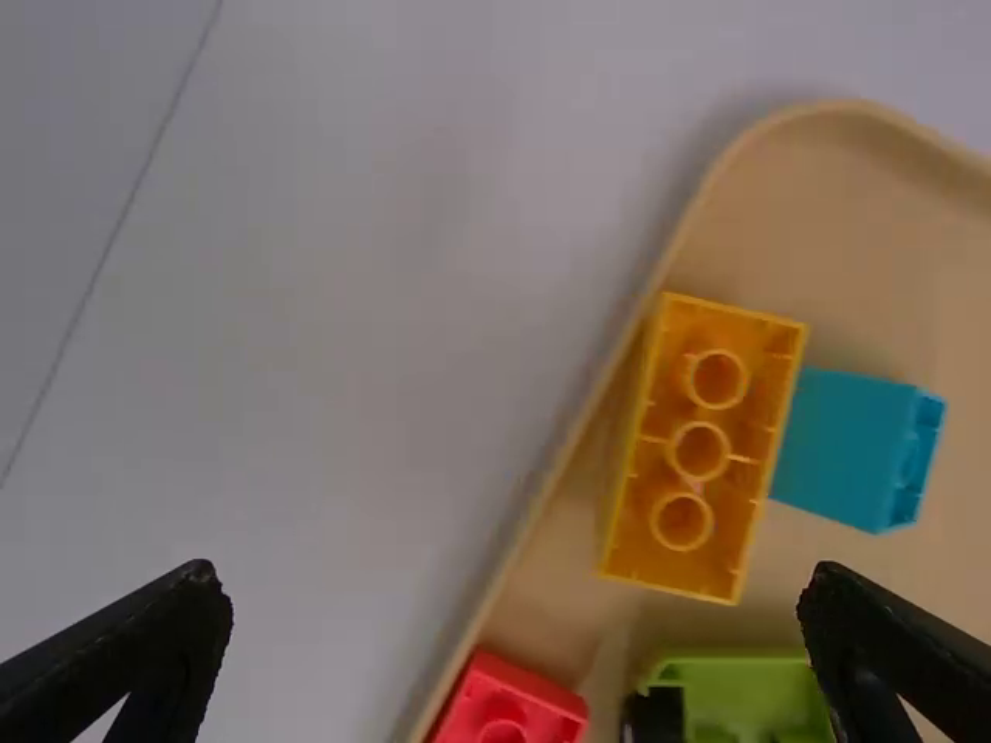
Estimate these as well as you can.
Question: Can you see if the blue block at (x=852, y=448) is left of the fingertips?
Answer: no

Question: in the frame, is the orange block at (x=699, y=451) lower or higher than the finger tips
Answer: higher

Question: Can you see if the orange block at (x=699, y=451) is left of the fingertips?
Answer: no

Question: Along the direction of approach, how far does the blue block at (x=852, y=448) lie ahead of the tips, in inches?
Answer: 1.7

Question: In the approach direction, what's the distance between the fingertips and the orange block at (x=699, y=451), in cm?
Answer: 4.7

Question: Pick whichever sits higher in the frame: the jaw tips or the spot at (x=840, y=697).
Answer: the jaw tips

